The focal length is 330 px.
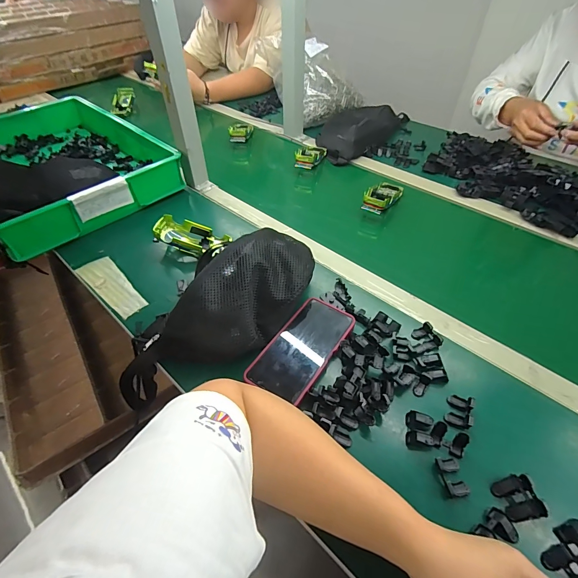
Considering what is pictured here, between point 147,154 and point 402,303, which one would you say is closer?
point 402,303

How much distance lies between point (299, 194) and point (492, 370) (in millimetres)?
652

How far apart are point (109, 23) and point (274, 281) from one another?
1.401 meters

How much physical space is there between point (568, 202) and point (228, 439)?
0.752m

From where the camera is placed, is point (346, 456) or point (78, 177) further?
point (78, 177)

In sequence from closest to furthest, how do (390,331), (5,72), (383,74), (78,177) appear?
(390,331)
(78,177)
(5,72)
(383,74)

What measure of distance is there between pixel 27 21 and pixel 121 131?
696 mm

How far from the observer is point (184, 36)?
1.210 m

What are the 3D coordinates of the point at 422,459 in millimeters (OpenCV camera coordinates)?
(148, 188, 369)

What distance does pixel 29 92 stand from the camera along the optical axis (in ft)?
3.861

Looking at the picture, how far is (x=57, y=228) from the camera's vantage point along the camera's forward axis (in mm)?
600

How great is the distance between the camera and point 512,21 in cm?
108.4

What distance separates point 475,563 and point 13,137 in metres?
1.227

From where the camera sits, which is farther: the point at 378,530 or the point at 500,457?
the point at 500,457

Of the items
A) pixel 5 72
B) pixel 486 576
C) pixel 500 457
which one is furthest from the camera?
pixel 5 72

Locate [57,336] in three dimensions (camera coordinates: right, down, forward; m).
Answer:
(-0.543, 0.112, 0.783)

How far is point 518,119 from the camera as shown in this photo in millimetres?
737

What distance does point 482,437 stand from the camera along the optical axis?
1.218ft

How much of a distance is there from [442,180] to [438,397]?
55.4 cm

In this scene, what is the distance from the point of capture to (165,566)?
140mm

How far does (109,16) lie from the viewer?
122.3cm

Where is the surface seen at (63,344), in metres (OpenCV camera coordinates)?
(-0.512, 0.125, 0.759)

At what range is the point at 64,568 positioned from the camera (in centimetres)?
12.7
